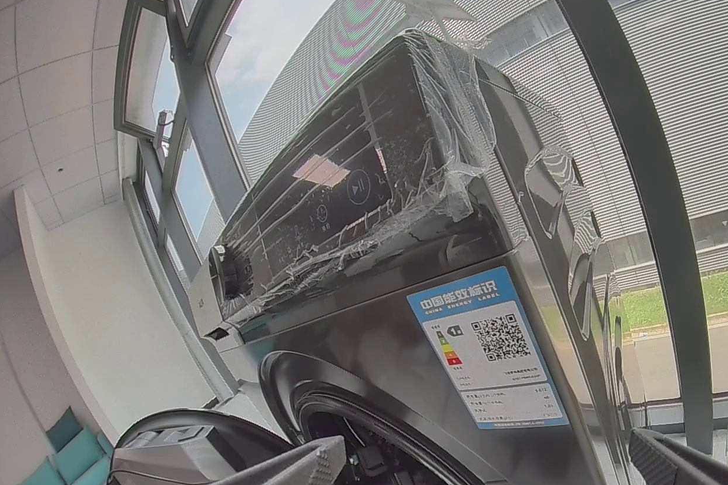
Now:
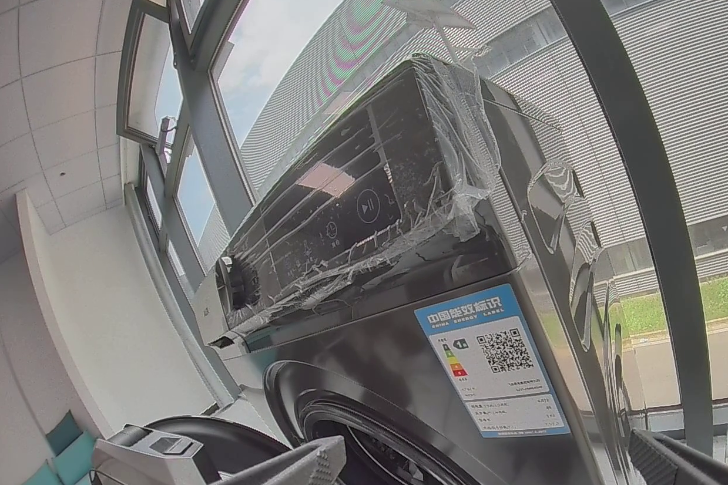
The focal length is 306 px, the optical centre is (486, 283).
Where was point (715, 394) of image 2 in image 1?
[716, 388]
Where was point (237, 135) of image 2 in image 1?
[234, 129]
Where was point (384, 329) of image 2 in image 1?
[383, 320]
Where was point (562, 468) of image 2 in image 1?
[560, 461]
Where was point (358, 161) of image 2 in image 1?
[349, 141]
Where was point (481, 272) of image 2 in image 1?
[475, 254]
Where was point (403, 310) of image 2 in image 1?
[397, 296]
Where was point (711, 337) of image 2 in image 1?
[712, 331]
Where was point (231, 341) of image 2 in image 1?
[225, 332]
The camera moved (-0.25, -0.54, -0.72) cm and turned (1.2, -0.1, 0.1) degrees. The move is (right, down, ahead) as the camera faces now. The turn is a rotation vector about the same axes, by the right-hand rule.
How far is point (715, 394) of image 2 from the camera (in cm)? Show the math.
In image 1: (716, 388)
Lens distortion: too large to triangulate
Estimated depth ~ 67.7 cm
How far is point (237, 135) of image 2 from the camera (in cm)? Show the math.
In image 1: (234, 129)
Lens distortion: too large to triangulate
Estimated depth ~ 110.3 cm
